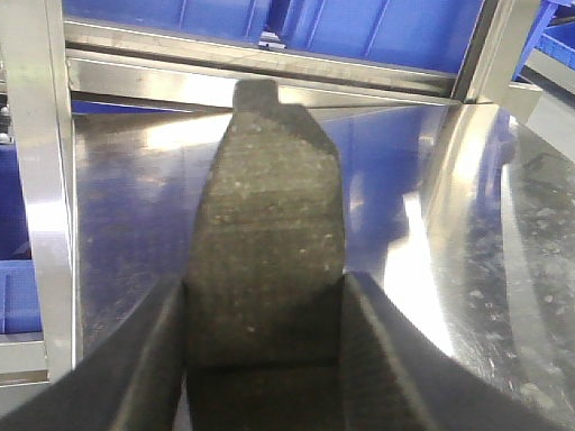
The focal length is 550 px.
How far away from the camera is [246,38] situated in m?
0.79

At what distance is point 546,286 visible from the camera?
1.679 ft

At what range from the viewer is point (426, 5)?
0.80 meters

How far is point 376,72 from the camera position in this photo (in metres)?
0.79

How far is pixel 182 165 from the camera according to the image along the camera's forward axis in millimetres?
578

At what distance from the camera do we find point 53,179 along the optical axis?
671mm

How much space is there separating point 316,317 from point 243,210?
2.7 cm

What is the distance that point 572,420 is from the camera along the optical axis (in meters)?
0.40

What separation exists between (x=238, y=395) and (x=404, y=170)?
556mm

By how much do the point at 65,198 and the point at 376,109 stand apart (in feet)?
1.41

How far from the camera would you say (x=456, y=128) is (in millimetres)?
755

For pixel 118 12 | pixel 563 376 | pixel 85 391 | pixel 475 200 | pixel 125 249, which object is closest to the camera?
pixel 85 391

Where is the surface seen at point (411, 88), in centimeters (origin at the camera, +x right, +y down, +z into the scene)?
(18.4, -18.9, 81.8)

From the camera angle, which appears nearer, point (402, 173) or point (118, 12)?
point (402, 173)

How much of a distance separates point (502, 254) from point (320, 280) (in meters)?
0.47

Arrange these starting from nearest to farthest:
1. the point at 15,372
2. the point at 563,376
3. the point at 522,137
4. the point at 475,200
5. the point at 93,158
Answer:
1. the point at 563,376
2. the point at 93,158
3. the point at 475,200
4. the point at 522,137
5. the point at 15,372

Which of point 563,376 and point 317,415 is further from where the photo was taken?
point 563,376

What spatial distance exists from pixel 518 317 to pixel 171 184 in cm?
33.4

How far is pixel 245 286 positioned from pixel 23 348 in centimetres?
93.3

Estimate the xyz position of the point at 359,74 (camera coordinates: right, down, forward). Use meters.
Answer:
(0.103, -0.201, 0.782)

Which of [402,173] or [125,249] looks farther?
[402,173]

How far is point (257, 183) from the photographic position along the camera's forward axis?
0.379 feet

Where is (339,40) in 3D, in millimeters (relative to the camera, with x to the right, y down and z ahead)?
(76, -255, 796)
